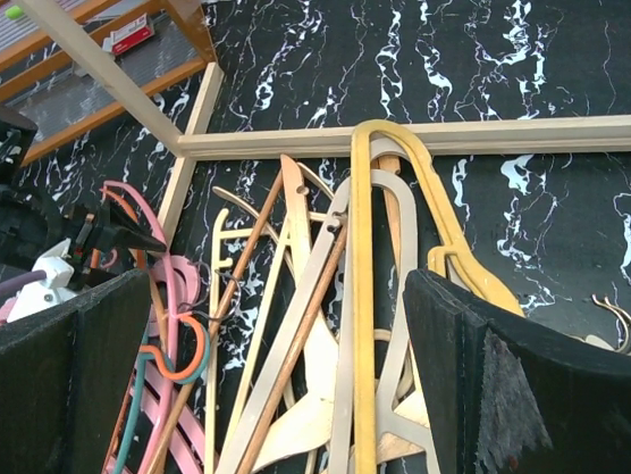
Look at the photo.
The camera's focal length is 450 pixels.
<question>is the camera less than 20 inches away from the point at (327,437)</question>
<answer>Yes.</answer>
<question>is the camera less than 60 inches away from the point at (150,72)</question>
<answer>Yes.</answer>
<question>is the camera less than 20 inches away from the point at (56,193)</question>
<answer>No.</answer>
